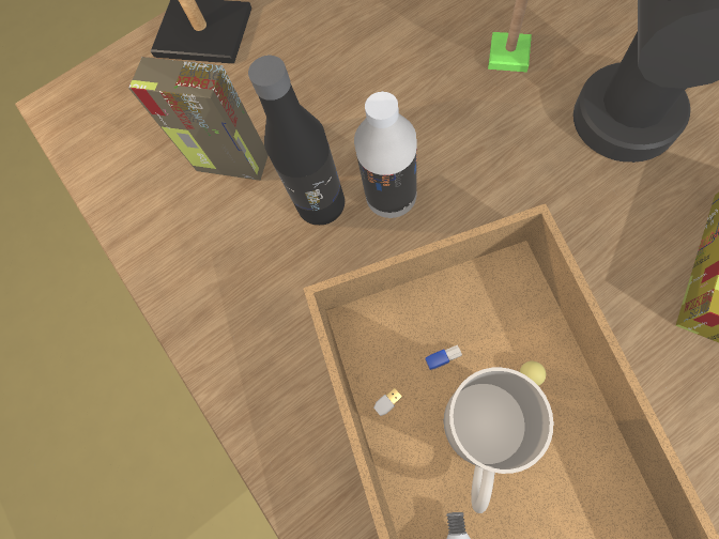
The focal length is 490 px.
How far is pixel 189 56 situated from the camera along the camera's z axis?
0.697 metres

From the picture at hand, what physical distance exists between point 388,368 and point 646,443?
0.251m

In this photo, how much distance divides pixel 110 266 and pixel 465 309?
1.268m

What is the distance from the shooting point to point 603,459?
18.83 inches

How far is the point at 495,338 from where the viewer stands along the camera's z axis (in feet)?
1.734

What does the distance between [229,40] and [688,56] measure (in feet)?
1.824

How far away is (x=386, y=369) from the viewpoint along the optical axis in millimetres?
531

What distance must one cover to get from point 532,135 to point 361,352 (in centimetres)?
34.1

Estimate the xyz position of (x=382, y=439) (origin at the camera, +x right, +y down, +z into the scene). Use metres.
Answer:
(0.024, 0.175, 0.508)

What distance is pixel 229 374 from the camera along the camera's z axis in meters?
0.552

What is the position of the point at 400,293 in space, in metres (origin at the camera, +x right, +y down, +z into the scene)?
(0.047, 0.027, 0.557)

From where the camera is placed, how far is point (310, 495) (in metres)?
0.501

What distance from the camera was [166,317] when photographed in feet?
1.912

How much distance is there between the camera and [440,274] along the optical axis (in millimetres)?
559

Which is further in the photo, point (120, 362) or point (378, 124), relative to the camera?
point (120, 362)

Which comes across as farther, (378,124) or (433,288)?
(433,288)

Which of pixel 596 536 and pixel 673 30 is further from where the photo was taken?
pixel 596 536
